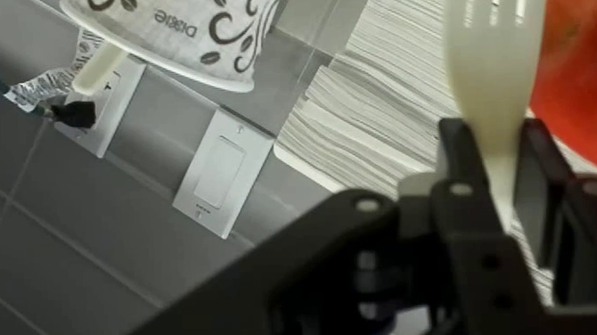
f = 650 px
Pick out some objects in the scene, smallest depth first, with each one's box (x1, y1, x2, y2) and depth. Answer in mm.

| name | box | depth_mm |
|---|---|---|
| white wall outlet | [172, 109, 274, 239] | 662 |
| white light switch | [194, 136, 245, 208] | 666 |
| white wall outlet | [55, 57, 145, 158] | 705 |

